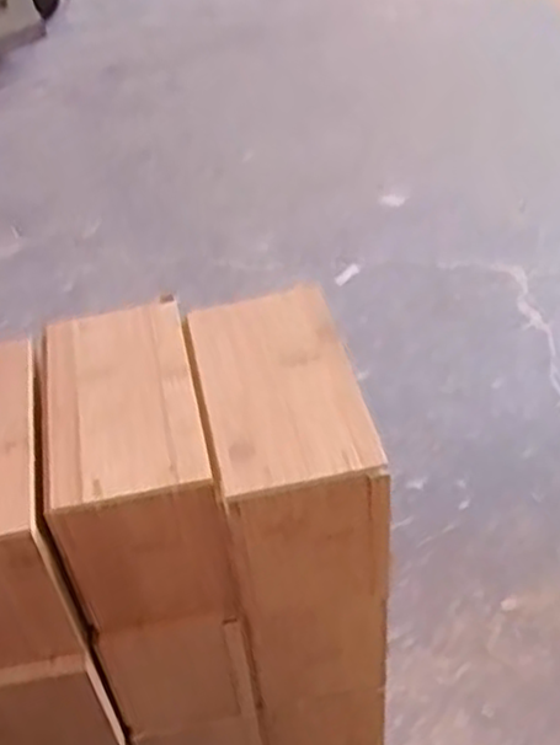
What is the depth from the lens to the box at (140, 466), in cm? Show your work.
Opposite edges: (93, 315), (155, 622)
Physical size across the line of sight: about 17.2 cm
Size in the image = sqrt((155 - 93)^2 + (622 - 315)^2) = 313 px
Focal length: about 920 px
Depth = focal length * physical size / size in the image = 920 * 17.2 / 313 = 50.6 cm
